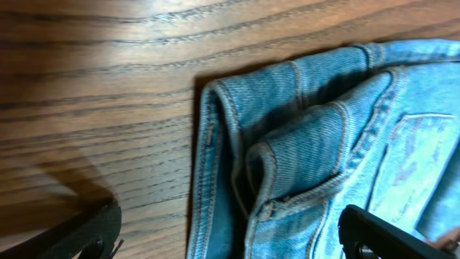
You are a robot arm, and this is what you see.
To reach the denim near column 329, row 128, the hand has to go right.
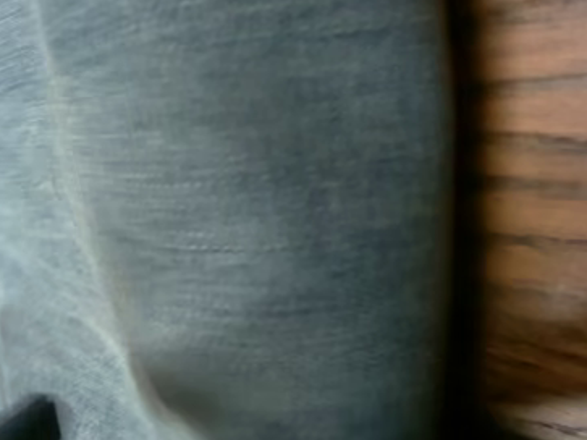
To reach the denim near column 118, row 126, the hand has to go left.
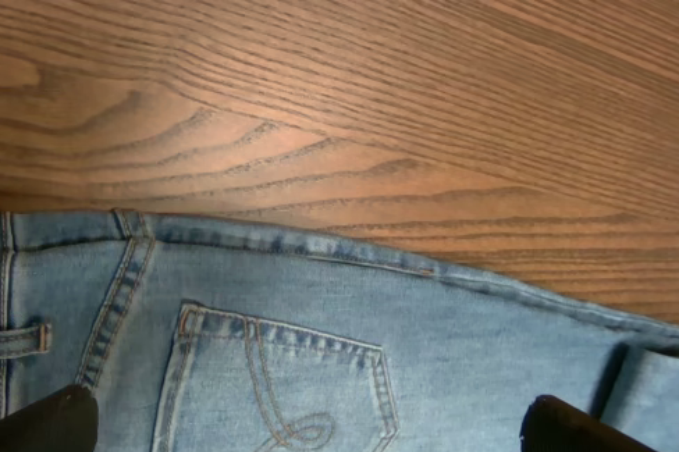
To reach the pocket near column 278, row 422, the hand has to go left.
